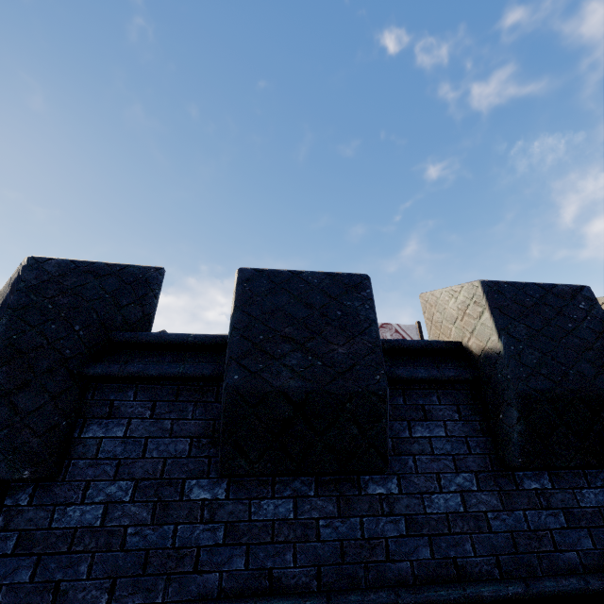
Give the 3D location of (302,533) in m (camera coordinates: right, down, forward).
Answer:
(0.00, 1.86, 2.43)

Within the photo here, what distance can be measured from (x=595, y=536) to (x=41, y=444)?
187 inches

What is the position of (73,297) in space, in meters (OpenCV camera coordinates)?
(-2.18, -0.04, 2.88)

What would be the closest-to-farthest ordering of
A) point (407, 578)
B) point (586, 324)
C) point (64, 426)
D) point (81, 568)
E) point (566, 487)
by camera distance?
point (81, 568)
point (407, 578)
point (64, 426)
point (566, 487)
point (586, 324)

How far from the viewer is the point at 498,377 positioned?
2.90 meters

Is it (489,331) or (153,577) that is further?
(489,331)

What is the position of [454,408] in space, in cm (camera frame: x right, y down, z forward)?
(155, 108, 306)

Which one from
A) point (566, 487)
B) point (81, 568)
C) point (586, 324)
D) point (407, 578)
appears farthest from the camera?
point (586, 324)

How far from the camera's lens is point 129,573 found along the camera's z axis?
2.20 m

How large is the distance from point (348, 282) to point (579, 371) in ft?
7.59

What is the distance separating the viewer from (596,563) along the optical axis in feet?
8.42

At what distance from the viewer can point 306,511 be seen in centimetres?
250

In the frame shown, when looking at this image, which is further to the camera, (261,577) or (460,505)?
(460,505)

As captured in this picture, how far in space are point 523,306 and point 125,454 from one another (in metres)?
4.02

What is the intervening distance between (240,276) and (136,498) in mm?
2010

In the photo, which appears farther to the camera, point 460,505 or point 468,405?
point 468,405

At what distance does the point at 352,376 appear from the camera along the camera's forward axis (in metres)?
2.56

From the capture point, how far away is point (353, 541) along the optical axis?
2.44m

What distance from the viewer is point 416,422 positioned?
295cm

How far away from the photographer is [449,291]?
375 centimetres

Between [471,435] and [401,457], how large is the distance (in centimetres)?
77

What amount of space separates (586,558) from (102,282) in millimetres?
5126

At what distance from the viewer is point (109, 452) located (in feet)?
8.32
